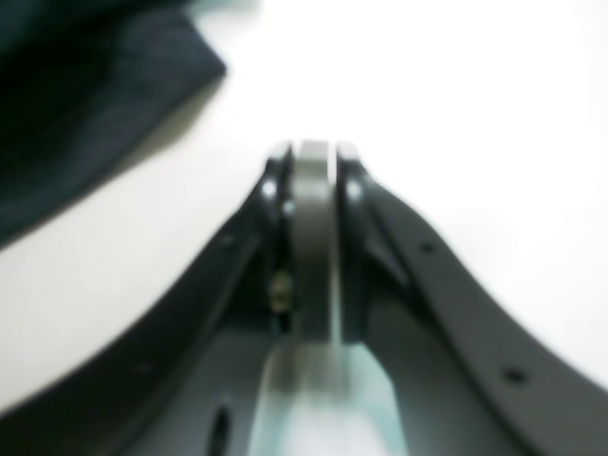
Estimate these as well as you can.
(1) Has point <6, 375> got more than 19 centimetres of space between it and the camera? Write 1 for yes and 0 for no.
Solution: 0
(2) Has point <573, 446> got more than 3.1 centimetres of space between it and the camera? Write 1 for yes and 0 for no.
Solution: 1
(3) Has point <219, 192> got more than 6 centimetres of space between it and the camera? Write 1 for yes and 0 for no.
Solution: 1
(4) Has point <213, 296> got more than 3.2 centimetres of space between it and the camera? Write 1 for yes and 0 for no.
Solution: 1
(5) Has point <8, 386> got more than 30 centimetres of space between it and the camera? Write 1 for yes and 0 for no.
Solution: 0
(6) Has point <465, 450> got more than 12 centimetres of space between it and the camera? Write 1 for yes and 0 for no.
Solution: 0
